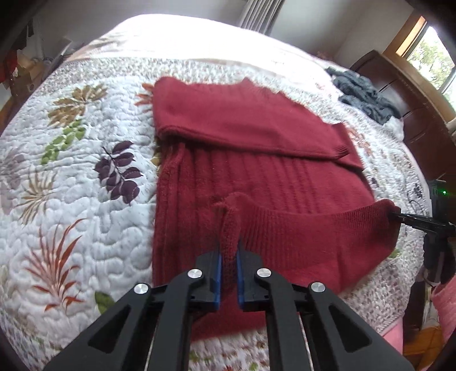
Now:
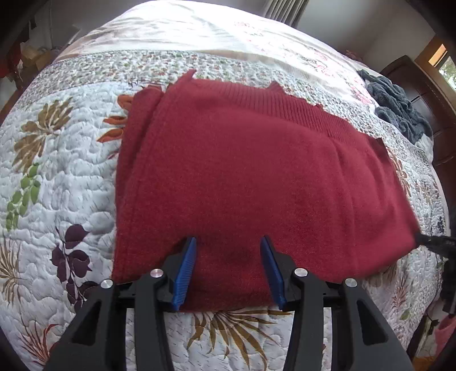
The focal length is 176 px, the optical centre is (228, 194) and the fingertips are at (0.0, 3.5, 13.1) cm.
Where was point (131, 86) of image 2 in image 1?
[148, 79]
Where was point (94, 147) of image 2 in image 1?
[132, 107]
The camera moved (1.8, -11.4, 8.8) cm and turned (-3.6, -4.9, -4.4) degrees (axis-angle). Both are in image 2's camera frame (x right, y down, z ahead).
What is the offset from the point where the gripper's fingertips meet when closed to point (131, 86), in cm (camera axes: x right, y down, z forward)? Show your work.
In image 1: (148, 79)
Lens distortion: noticeable, but triangulation still works here
With the camera's turn undone = (148, 79) rotated by (3.6, 4.9, 4.4) degrees = (172, 61)
Parallax in x = 172 - 131 = 41 px
Pixels from centre = 172 - 228 = -56 px
Depth = (focal length * move right - pixels from centre * move ahead) / parallax = (176 * 1.8 - (-56) * 8.8) / 41 = (316.8 - (-492.8)) / 41 = 809.6 / 41 = 19.7 cm
Right of the camera ≈ -14.6 cm
Down from the camera ≈ -16.2 cm
Offset = (right, down, depth) - fingertips = (-14.6, -16.2, 19.7) - (0.0, 3.5, 13.1) = (-14.6, -19.7, 6.6) cm
Between the fingers? no
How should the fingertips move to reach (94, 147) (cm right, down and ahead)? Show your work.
In image 1: (132, 107)
Lens distortion: too large to triangulate
Estimated depth ≈ 13.8 cm
Right of the camera ≈ -13.9 cm
Down from the camera ≈ -4.8 cm
Offset = (right, down, depth) - fingertips = (-13.9, -4.8, 13.8) - (0.0, 3.5, 13.1) = (-13.9, -8.3, 0.7) cm
Between the fingers? no
